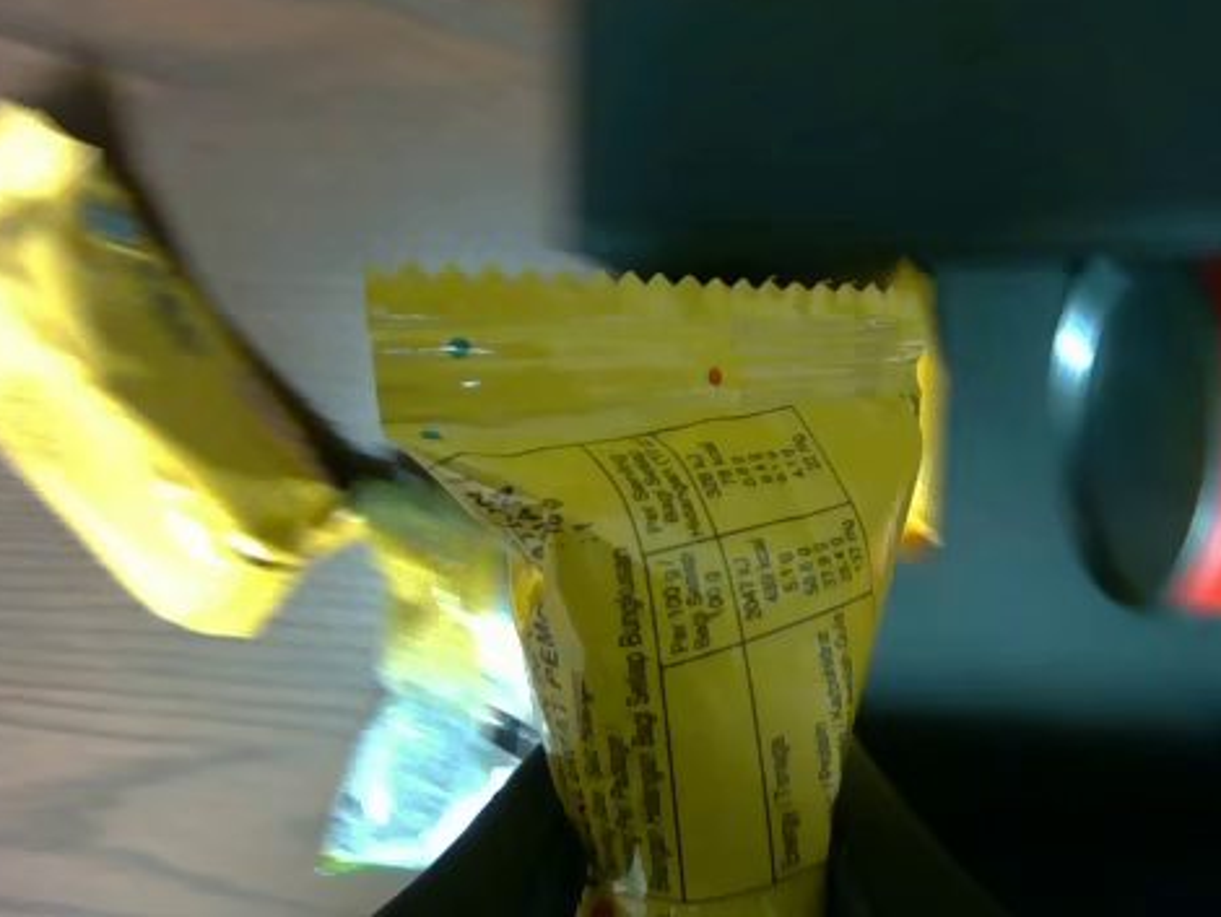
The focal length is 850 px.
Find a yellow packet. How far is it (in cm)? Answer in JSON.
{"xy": [40, 305], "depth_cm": 16.9}
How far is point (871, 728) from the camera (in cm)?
23.5
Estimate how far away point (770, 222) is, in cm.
18.2
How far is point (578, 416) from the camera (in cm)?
7.6
